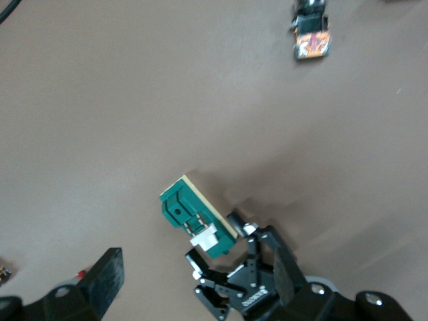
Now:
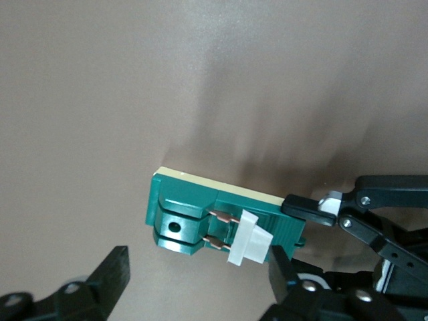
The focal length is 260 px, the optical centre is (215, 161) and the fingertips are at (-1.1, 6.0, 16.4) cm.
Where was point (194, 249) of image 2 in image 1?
[178, 226]
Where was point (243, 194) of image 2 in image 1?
[215, 216]
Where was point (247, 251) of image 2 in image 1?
[202, 242]
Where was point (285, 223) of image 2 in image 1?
[226, 239]
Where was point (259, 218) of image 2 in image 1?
[217, 231]
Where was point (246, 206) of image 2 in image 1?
[214, 222]
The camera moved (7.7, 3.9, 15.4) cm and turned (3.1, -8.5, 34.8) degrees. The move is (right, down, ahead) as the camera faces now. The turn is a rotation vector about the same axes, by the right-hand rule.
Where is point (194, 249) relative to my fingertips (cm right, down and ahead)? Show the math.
Match in image 1: (178, 226)
Lens distortion: small
With the camera's turn undone = (178, 226) rotated by (-3.1, 8.5, -34.8) degrees = (263, 239)
Parallax in x = 263 - 194 = 69 px
Pixels from centre = 263 - 215 = 48 px
Depth = (focal length * move right - pixels from centre * move ahead) / parallax = (260 * 7.7 - 48 * 15.4) / 69 = (2002 - 739.2) / 69 = 1262.8 / 69 = 18.3 cm
Right of the camera = (x - centre x) * depth / focal length = (194 - 215) * 18.3 / 260 = -1.5 cm
Down from the camera = (y - centre y) * depth / focal length = (249 - 161) * 18.3 / 260 = 6.2 cm
Offset = (right, down, depth) - fingertips = (-1.5, 6.2, 18.3) - (-1.1, 6.0, 16.4) = (-0.4, 0.2, 1.9) cm
Would the fingertips close on that exact spot? no
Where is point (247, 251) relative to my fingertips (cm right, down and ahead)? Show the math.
Match in image 1: (202, 242)
Lens distortion: small
With the camera's turn undone = (202, 242) rotated by (-3.1, 8.5, -34.8) degrees = (293, 239)
Parallax in x = 293 - 247 = 46 px
Pixels from centre = 293 - 215 = 78 px
Depth = (focal length * move right - pixels from centre * move ahead) / parallax = (260 * 7.7 - 78 * 15.4) / 46 = (2002 - 1201.2) / 46 = 800.8 / 46 = 17.4 cm
Right of the camera = (x - centre x) * depth / focal length = (247 - 215) * 17.4 / 260 = 2.1 cm
Down from the camera = (y - centre y) * depth / focal length = (251 - 161) * 17.4 / 260 = 6.0 cm
Offset = (right, down, depth) - fingertips = (2.1, 6.0, 17.4) - (-1.1, 6.0, 16.4) = (3.2, 0.0, 1.0) cm
Would the fingertips close on that exact spot? maybe
